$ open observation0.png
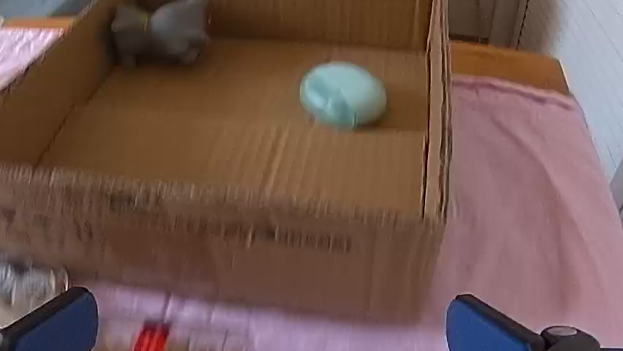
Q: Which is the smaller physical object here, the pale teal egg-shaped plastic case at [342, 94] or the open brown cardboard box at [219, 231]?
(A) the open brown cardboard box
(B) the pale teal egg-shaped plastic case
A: B
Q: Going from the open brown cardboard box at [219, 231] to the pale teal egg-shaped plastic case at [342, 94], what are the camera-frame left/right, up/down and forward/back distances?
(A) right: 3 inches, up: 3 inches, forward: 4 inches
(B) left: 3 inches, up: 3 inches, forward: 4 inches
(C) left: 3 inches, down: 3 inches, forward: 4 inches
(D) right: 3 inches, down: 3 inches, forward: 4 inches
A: A
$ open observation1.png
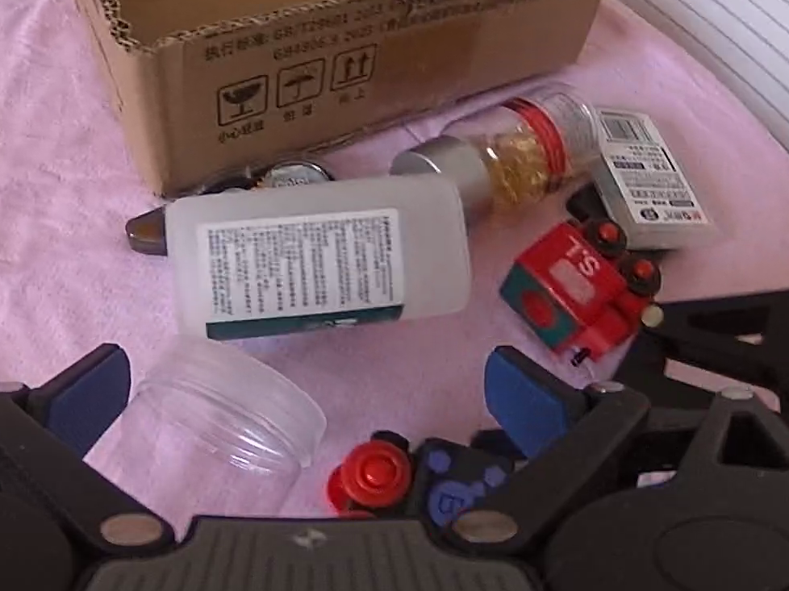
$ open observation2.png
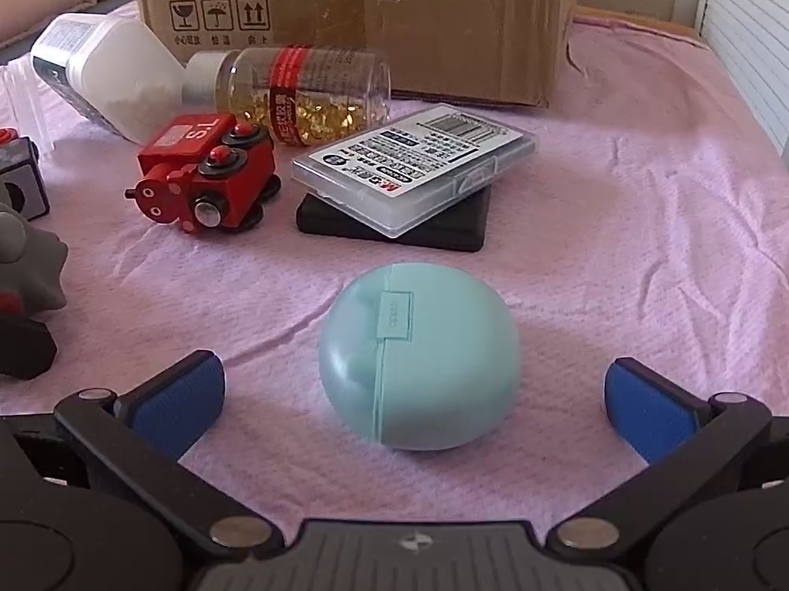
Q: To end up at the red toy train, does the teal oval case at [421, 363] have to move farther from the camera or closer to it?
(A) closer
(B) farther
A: B
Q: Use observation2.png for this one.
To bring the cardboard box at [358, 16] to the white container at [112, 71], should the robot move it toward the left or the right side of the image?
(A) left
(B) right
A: A
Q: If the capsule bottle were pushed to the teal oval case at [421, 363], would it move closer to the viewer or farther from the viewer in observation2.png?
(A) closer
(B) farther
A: A
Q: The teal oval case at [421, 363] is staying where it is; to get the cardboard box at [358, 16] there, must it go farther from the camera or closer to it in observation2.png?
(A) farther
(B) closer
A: B
